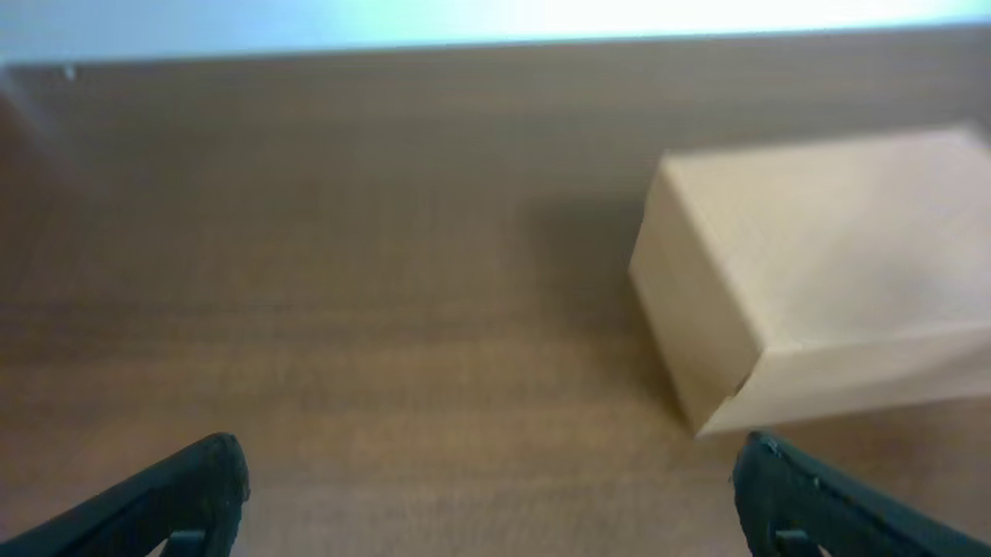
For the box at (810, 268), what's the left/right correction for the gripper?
Right by 15.5 cm
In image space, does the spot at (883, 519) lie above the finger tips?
No
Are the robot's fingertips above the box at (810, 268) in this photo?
No
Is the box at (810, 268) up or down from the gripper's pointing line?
Down
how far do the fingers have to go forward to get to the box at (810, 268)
15.3 cm
